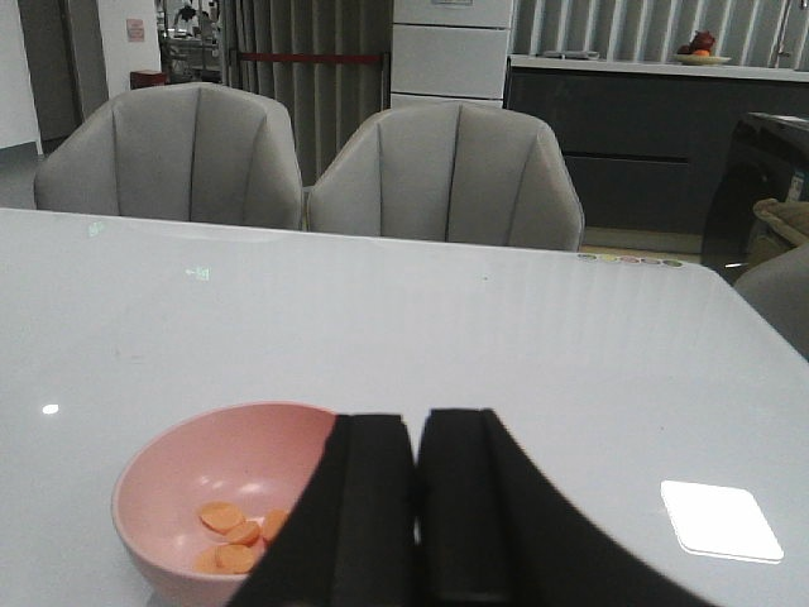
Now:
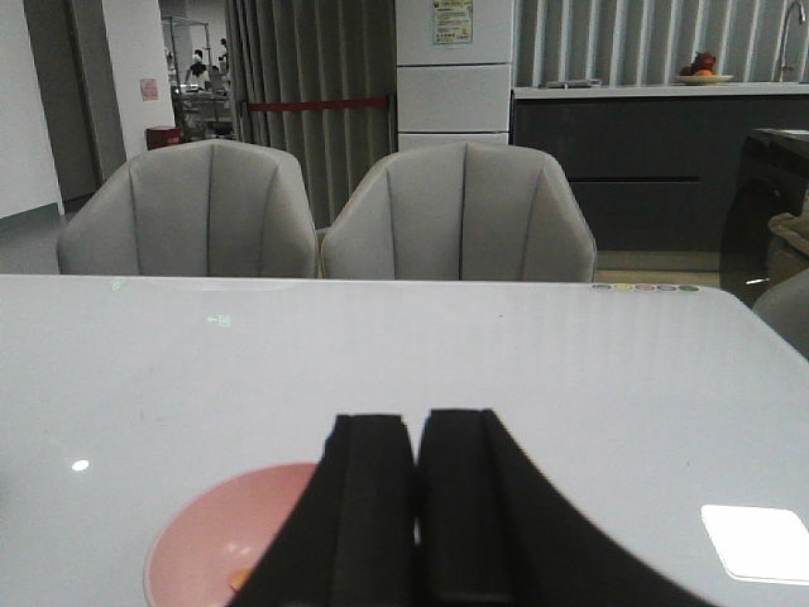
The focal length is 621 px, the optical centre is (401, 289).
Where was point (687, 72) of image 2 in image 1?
[685, 51]
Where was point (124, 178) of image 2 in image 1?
[107, 116]
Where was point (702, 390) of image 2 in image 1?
[678, 360]
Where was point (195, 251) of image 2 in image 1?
[177, 195]
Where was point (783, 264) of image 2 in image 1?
[763, 249]
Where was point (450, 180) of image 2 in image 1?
[442, 141]
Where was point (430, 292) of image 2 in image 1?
[415, 251]
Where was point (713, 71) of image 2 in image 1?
[711, 52]
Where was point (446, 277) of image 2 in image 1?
[432, 238]
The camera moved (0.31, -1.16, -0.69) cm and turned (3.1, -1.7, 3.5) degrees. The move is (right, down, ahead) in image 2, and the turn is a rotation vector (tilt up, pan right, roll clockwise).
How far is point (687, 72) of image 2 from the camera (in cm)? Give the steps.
Match in image 1: (685, 51)
Lens distortion: small
Corrected for the turn = (685, 51) rotated by (-3.1, 1.7, -3.5) degrees = (688, 69)
Shift in y = 69 − 72 = -3 px, too small to triangulate
Depth ≈ 312.9 cm
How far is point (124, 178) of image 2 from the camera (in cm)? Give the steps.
Match in image 1: (107, 116)
Lens distortion: small
Corrected for the turn = (107, 116) rotated by (-3.1, 1.7, -3.5) degrees = (124, 171)
Shift in y = 171 − 178 = -7 px, too small to triangulate
Depth ≈ 120.5 cm
